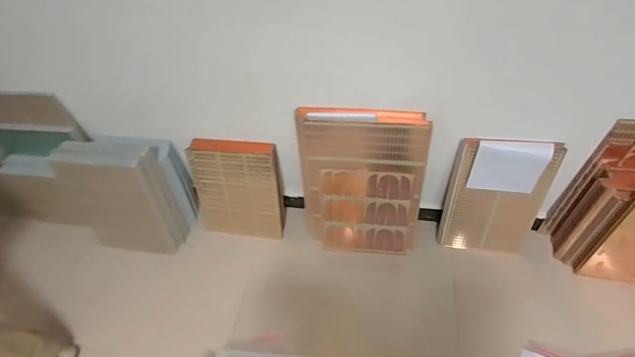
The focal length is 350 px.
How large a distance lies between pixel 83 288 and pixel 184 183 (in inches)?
32.41

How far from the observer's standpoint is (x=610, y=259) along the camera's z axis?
4.240 ft

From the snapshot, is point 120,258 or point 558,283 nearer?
point 558,283

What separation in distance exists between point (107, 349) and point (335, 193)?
145.9 cm

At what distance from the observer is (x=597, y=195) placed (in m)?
1.16

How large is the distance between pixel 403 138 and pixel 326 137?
0.820 feet

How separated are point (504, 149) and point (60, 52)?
179.5cm

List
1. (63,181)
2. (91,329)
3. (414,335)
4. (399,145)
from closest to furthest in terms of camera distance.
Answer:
(399,145)
(414,335)
(63,181)
(91,329)

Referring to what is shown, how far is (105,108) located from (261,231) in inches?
38.94

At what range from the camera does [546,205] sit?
138.5cm

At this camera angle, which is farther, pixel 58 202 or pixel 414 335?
pixel 58 202

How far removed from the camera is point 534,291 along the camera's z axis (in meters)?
1.51

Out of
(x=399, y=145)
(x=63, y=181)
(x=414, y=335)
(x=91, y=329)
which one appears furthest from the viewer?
(x=91, y=329)

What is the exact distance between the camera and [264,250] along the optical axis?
1.61m

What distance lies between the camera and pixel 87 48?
1532 millimetres

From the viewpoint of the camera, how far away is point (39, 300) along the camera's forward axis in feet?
5.46

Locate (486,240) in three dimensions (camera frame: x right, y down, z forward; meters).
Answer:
(0.679, 0.248, 1.415)

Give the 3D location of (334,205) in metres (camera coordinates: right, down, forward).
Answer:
(0.067, 0.104, 1.370)

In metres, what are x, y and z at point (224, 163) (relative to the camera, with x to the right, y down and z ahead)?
(-0.370, -0.061, 1.402)

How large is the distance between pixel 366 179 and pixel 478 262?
2.055ft

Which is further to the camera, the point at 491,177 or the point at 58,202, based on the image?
the point at 58,202

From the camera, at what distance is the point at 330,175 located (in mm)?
1286

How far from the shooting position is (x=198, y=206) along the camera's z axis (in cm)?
156.5
